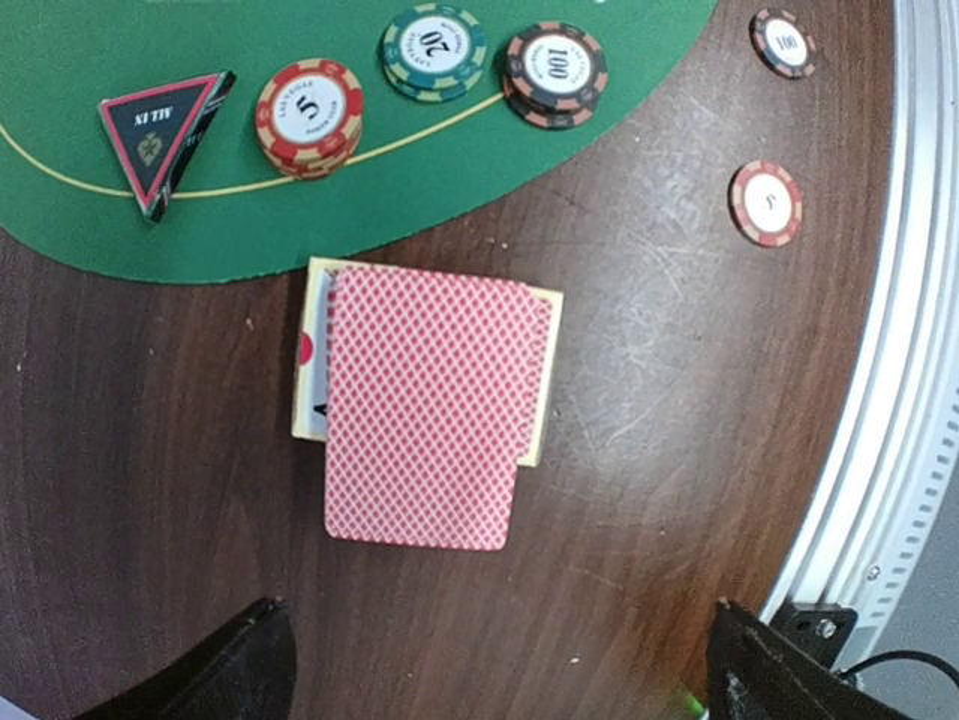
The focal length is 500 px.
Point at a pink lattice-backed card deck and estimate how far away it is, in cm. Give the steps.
Position in the image: (438, 356)
Endpoints: (419, 544), (444, 275)
Apparent size = √((444 - 419)² + (544 - 275)²) = 270 px
Real size ≈ 9.2 cm
Depth = focal length · real size / apparent size = 500 · 9.2 / 270 = 17.0 cm
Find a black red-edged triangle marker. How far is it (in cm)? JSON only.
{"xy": [155, 126], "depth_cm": 15.6}
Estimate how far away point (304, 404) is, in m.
0.173
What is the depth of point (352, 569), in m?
0.205
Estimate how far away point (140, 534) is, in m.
0.194
